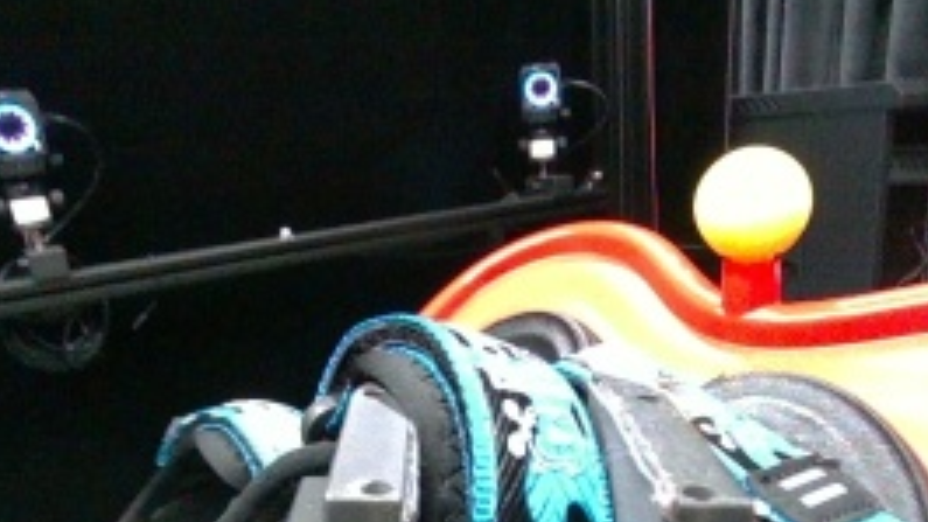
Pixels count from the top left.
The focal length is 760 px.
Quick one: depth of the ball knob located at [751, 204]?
approximately 8.6 inches

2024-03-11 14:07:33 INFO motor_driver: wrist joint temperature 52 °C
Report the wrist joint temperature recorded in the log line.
52 °C

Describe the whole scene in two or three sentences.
A curved orange and red object topped with a yellow-orange ball stands on the right, behind blue and black patterned straps and grey hardware in the foreground. In the dark background, two devices with glowing rings are mounted along a black rail. Dark panelling or equipment is visible at the upper right.

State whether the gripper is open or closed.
It can't be clearly told from this view whether the gripper is open or closed.

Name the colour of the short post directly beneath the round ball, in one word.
Red

